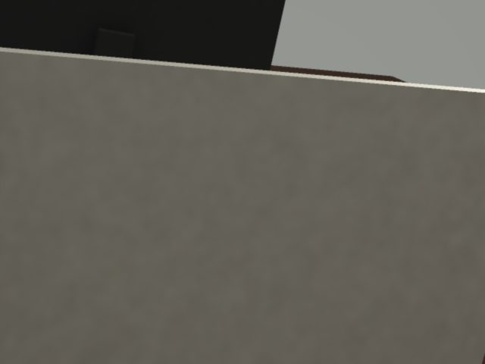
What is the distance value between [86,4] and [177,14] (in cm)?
14.1

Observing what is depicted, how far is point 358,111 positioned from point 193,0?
1.175 ft

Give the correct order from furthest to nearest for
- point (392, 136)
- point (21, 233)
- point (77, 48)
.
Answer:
1. point (77, 48)
2. point (392, 136)
3. point (21, 233)

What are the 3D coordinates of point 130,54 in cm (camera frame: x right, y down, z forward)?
(-16.9, -19.3, 187.0)

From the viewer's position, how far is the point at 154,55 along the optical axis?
190.5 centimetres

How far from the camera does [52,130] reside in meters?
1.436

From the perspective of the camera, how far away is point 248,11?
1912 millimetres

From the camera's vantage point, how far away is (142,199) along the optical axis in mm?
1539

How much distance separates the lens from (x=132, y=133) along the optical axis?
1498mm

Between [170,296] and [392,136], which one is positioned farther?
[392,136]

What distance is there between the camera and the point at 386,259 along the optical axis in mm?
1818

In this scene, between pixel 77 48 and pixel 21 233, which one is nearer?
pixel 21 233

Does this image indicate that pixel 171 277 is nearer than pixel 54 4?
Yes

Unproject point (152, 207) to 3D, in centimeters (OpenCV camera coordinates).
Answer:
(-11.3, 3.2, 155.2)

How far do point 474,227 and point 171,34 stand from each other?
553mm

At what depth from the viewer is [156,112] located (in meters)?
1.507

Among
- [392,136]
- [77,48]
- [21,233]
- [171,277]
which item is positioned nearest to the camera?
[21,233]

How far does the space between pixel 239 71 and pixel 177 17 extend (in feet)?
1.209

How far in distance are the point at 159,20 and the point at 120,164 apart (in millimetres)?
447

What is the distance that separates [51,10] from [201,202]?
0.451 metres

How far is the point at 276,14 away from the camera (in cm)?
192.2

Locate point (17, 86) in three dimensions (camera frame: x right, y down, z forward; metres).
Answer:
(-0.253, -0.107, 1.392)

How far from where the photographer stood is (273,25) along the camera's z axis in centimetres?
192.7
